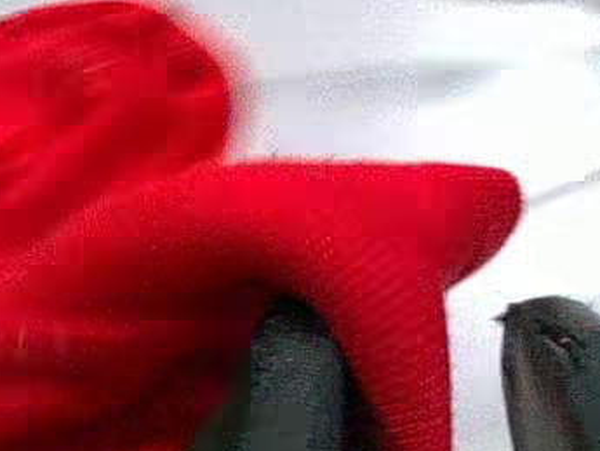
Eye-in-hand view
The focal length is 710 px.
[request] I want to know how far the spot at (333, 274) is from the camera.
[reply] 0.069 m.
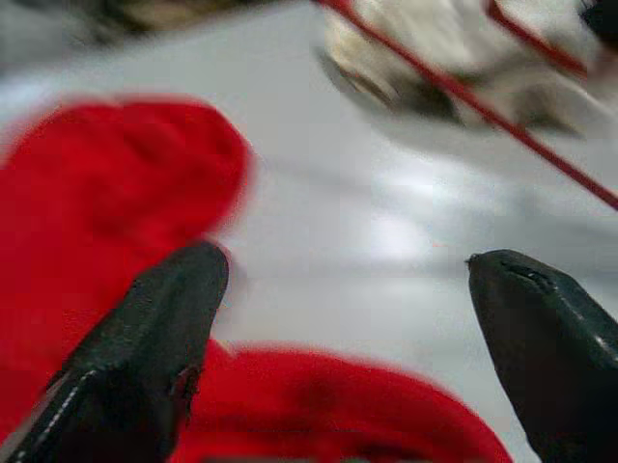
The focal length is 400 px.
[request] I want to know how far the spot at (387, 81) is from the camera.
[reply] 0.418 m.
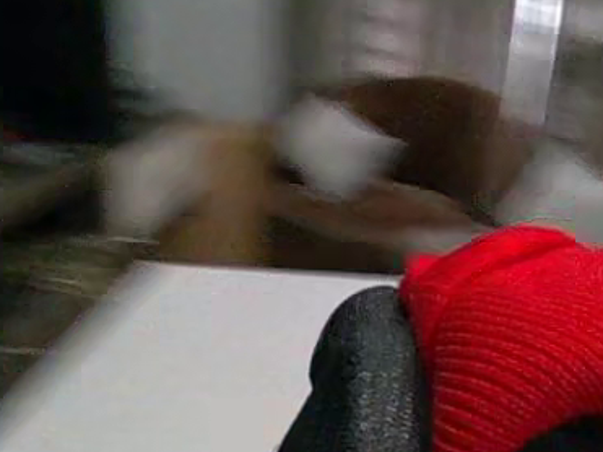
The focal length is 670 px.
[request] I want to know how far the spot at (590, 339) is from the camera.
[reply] 0.058 m.
